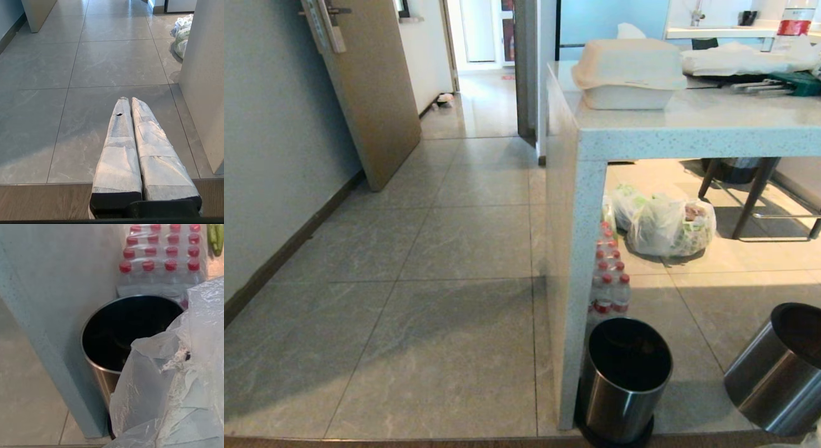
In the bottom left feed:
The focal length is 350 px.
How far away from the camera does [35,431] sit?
2.955 feet

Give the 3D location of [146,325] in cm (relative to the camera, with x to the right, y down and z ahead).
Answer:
(7.3, -2.3, 73.9)

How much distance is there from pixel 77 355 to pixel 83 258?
201 millimetres

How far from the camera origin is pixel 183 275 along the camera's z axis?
919 millimetres

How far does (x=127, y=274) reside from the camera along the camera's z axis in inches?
37.42

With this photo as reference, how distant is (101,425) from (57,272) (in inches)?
14.86

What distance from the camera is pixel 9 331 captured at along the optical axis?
1180 millimetres

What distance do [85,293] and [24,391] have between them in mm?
372

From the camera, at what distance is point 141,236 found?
3.416ft

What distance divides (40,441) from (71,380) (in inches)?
10.53

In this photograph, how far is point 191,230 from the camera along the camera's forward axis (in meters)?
1.029

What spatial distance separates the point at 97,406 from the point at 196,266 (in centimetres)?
43.6

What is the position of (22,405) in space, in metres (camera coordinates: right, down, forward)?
(-0.219, 0.177, 0.965)

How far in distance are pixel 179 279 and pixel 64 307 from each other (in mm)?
391

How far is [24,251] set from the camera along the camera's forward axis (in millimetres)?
537

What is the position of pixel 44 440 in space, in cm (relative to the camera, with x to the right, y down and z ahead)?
(-15.1, 24.6, 87.7)

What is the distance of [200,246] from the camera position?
977 mm

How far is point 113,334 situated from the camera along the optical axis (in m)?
0.740
